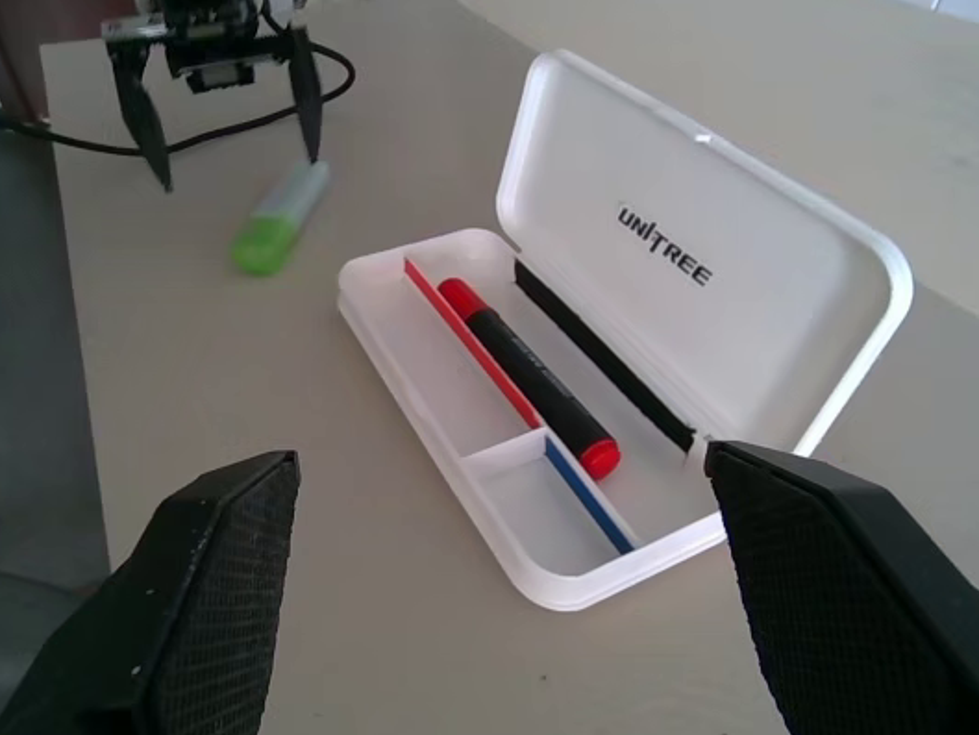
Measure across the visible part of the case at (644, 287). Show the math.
Real span ≈ 14.6 cm
Endpoints: (454, 491), (760, 163)
Apparent span = sqrt((760 - 454)^2 + (491 - 163)^2) = 449 px
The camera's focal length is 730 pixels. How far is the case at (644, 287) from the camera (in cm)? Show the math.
Distance = focal length * real span / apparent span = 730 * 14.6 / 449 = 23.7 cm
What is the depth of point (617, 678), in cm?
21.9
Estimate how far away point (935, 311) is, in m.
0.343
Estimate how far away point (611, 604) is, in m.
0.236
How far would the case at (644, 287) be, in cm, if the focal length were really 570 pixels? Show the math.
Distance = focal length * real span / apparent span = 570 * 14.6 / 449 = 18.5 cm
